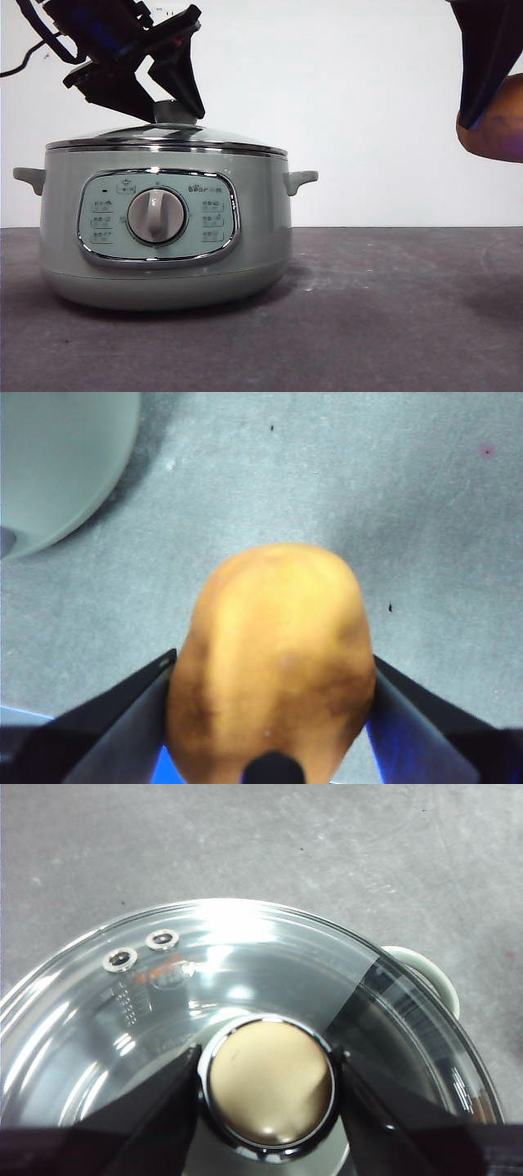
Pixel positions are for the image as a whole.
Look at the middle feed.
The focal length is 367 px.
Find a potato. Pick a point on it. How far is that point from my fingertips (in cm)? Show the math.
Where the fingertips would meet: pixel (267, 658), depth ≈ 13.4 cm
Potato: pixel (273, 654), depth ≈ 8.6 cm
Ahead = object depth − fingertip depth = 8.6 − 13.4 = -4.8 cm
Right of the fingertips ≈ 0.1 cm
Down from the fingertips ≈ -1.0 cm
Total distance = √(ahead² + right² + down²) = √((-4.8)² + 0.1² + (-1.0)²) = 4.9 cm
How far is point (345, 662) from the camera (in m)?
0.093
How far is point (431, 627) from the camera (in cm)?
26.3
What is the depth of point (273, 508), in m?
0.287
